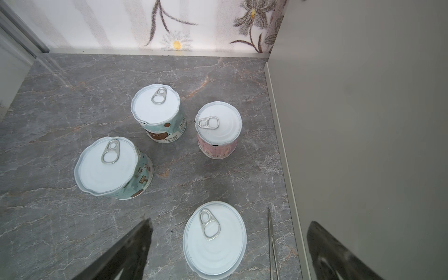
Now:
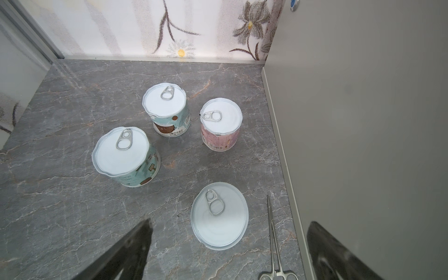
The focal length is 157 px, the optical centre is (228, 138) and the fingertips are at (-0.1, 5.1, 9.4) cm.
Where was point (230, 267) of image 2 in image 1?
out of view
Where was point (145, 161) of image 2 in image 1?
[134, 176]
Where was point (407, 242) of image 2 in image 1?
out of view
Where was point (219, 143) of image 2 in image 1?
[216, 152]
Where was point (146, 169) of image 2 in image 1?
[136, 182]
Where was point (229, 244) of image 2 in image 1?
[225, 272]
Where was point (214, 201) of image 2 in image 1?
[209, 223]
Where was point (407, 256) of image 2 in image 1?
out of view
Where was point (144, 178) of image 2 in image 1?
[135, 192]
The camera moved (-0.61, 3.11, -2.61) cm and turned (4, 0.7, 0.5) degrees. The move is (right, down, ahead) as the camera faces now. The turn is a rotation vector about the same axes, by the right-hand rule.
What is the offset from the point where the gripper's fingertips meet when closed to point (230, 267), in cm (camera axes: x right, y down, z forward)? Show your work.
In image 1: out of view, so can't triangulate
Depth by eye ≈ 22.8 cm
Right of the camera ≈ 0.2 cm
Down from the camera ≈ 17.7 cm
Offset = (right, down, depth) − fingertips = (0.2, 17.7, 22.8) − (-0.1, 5.1, 9.4) = (0.3, 12.6, 13.4) cm
If I closed now, would that point be between the fingertips? no
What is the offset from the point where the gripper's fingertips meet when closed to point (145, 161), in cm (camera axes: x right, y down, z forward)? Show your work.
In image 1: (134, 176)
Lens distortion: small
Corrected for the turn = (134, 176) rotated by (-4, -0.7, -0.5) degrees = (130, 189)
Parallax in y = 189 − 161 = 28 px
Pixels from centre = 189 − 138 = 51 px
Depth = (focal length × move down − pixels from centre × move ahead) ÷ parallax = (157 × 3.11 − 51 × (-2.61)) ÷ 28 = (488.27 − (-133.11)) ÷ 28 = 621.38 ÷ 28 = 22.2 cm
Right of the camera ≈ -11.9 cm
Down from the camera ≈ 3.1 cm
Offset = (right, down, depth) − fingertips = (-11.9, 3.1, 22.2) − (-0.1, 5.1, 9.4) = (-11.8, -2.0, 12.8) cm
If I closed now, would that point be between the fingertips? no
